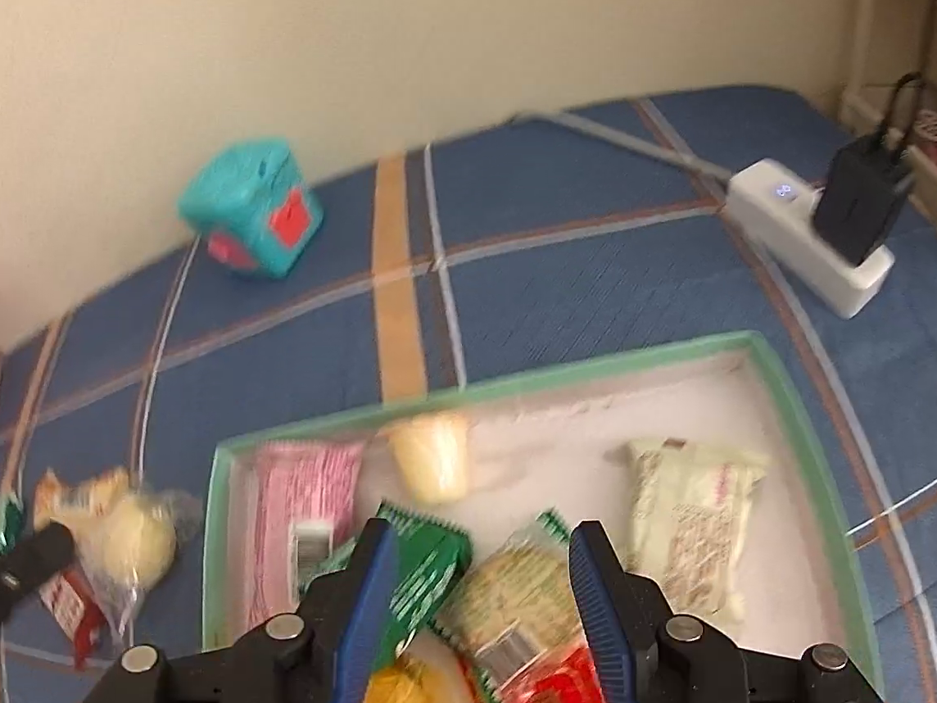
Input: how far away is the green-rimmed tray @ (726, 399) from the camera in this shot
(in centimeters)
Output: 23.1
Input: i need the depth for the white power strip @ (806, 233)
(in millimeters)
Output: 241
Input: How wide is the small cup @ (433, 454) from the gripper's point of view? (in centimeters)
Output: 3.3
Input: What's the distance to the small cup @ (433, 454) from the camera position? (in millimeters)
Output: 222
